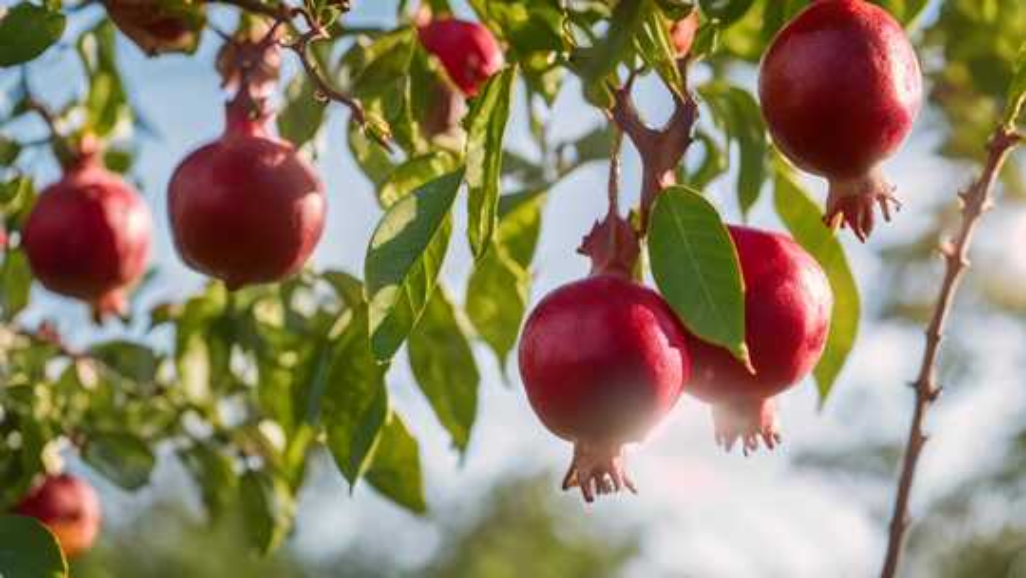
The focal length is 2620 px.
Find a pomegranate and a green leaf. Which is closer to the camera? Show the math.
Pomegranate: at (603, 362), depth ≈ 116.1 cm
Green leaf: at (831, 265), depth ≈ 144.9 cm
Comparison: 116.1 < 144.9
Answer: pomegranate
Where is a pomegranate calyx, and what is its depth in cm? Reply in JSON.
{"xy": [859, 202], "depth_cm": 121.0}
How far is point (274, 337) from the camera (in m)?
1.622
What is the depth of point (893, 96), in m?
1.167
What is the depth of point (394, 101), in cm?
141.9
